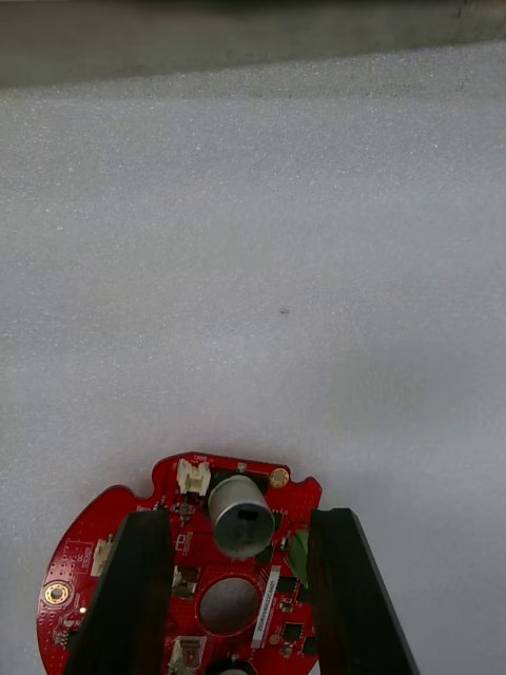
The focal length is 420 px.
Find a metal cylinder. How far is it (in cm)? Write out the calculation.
Location: (239, 519)
Opposite edges: (220, 482), (256, 554)
Size in pixels = √((256 − 220)² + (554 − 482)²) = 80 px
Physical size ≈ 2.1 cm
Distance from the camera = focal length × physical size / size in pixels = 420 × 2.1 / 80 = 11.0 cm
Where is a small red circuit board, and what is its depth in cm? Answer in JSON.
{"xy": [190, 528], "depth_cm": 12.1}
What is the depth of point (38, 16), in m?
0.10
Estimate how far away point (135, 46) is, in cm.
11.4
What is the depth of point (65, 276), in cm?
12.8
